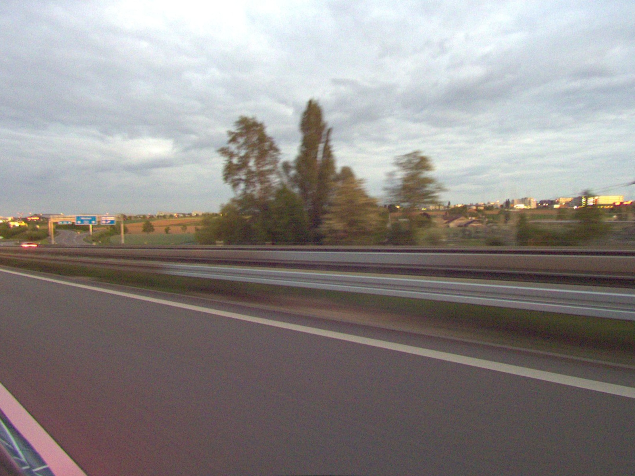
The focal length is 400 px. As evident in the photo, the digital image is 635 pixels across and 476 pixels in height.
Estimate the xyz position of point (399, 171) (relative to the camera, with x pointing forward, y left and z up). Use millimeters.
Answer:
(68398, -14171, 11172)

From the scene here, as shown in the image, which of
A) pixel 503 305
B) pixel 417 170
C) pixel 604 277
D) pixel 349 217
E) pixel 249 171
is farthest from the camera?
pixel 249 171

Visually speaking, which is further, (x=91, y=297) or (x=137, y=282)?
(x=137, y=282)

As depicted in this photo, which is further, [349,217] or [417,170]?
[417,170]

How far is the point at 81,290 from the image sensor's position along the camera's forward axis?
12.9 meters

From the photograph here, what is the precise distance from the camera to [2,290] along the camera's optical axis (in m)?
13.3

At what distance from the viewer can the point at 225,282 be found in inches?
425

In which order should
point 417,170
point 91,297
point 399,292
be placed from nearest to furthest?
1. point 399,292
2. point 91,297
3. point 417,170

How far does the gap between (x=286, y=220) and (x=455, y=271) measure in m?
61.5

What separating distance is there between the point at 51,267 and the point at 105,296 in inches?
502

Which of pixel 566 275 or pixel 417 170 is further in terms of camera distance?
pixel 417 170

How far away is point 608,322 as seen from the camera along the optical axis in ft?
19.9

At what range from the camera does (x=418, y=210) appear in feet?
210

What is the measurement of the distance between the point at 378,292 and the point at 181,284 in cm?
758

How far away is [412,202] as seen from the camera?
208 feet

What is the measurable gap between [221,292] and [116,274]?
7.17 metres

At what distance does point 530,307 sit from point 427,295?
148 cm

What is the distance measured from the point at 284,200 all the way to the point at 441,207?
1091 inches

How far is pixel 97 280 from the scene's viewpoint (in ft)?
50.1

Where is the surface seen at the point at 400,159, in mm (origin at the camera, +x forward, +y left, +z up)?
(67697, -14340, 13130)

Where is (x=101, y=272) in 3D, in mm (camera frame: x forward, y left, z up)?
(17452, 9425, -1471)

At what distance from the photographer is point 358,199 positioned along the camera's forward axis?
5713 centimetres

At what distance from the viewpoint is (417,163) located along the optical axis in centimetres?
6389
